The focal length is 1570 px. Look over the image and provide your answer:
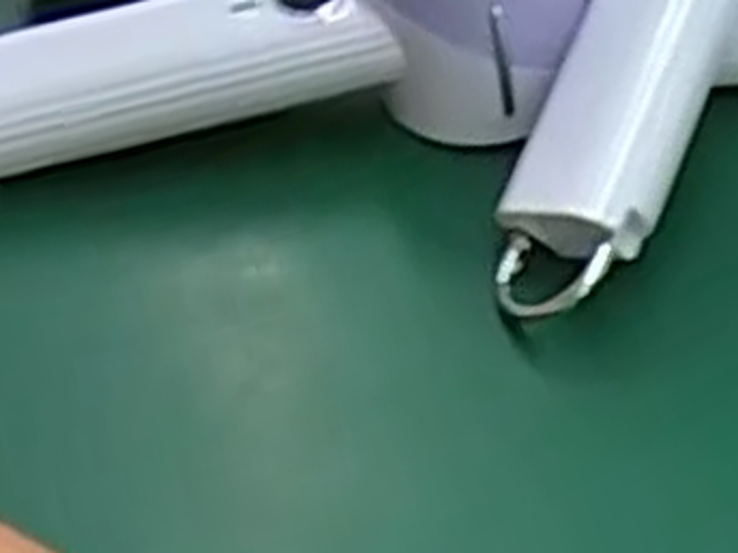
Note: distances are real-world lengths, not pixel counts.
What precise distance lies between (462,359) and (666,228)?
6.2 cm

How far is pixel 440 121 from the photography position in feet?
1.40

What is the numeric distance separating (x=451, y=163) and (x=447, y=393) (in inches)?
2.98

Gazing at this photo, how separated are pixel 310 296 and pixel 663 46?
11.0cm

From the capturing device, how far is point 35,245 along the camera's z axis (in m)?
0.43

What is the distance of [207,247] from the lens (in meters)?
0.42

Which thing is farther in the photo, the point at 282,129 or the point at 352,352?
the point at 282,129

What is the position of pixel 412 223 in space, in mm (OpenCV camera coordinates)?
(12, -14, 411)

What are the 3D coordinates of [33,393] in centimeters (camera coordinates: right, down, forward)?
(-8.5, 2.9, 41.2)

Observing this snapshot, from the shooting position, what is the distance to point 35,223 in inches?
16.94

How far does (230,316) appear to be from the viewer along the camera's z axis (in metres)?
0.40

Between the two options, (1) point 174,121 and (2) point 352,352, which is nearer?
(2) point 352,352

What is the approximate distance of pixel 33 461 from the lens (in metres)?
0.40

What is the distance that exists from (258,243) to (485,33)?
0.08m

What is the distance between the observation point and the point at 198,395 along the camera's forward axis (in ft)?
1.26

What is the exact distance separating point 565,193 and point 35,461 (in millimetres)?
148

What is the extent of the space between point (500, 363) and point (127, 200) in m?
0.12

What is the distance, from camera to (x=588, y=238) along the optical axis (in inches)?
15.01

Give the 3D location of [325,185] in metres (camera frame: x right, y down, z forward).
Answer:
(-0.012, -0.025, 0.429)

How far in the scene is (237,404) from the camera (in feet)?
1.25
